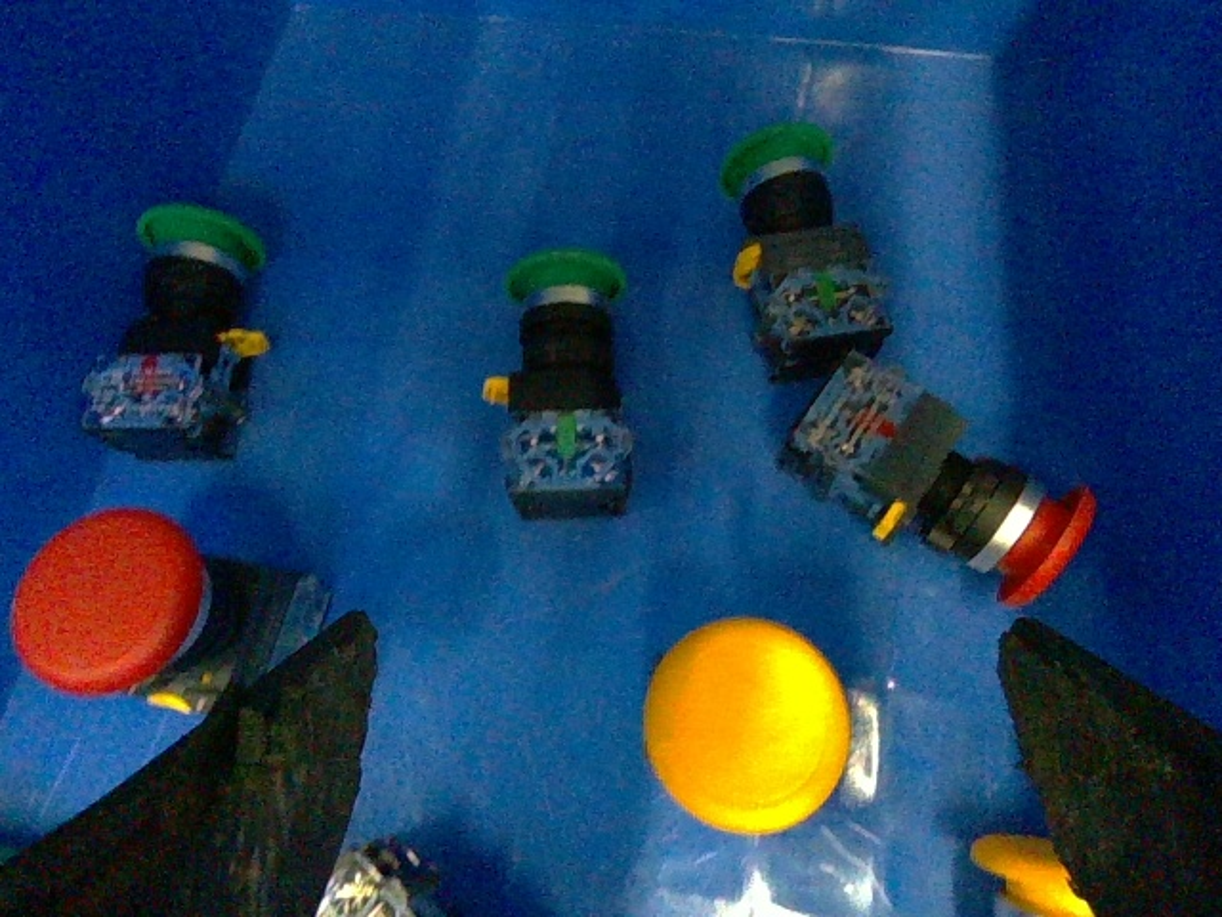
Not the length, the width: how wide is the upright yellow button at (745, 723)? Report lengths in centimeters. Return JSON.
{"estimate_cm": 4}
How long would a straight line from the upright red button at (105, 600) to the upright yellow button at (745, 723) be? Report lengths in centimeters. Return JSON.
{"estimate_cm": 13}
